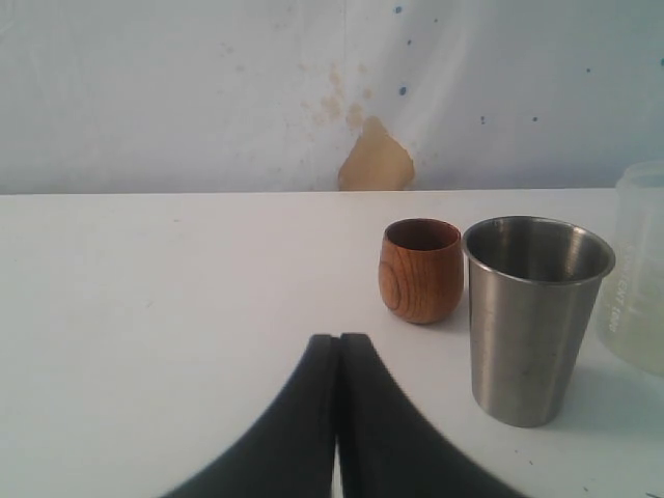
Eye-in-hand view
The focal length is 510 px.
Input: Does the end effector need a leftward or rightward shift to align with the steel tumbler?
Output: Going by the photo, right.
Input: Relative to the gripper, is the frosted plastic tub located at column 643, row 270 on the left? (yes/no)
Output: no
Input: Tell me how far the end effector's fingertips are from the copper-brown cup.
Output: Around 295mm to the copper-brown cup.
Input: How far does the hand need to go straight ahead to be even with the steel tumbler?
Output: It's 157mm.
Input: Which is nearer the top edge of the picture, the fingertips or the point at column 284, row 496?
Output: The fingertips are nearer the top of the picture than the point at column 284, row 496.
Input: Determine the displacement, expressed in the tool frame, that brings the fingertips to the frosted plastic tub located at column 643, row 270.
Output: It's 218mm right, 84mm down and 228mm forward.
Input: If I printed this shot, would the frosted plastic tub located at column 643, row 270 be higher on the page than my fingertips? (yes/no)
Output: Yes.
